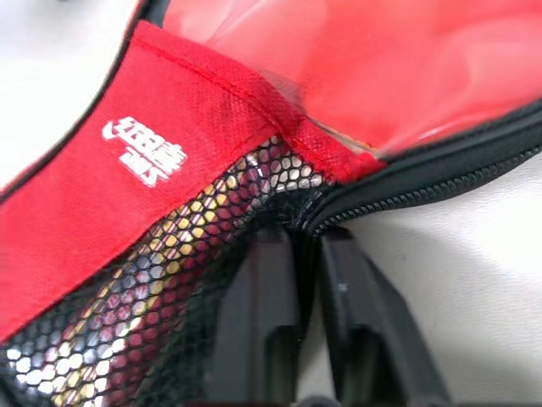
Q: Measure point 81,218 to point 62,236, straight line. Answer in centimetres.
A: 0.8 cm
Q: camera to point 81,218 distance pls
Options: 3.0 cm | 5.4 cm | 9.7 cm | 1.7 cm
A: 9.7 cm
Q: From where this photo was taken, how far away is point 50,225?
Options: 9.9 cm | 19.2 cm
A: 9.9 cm
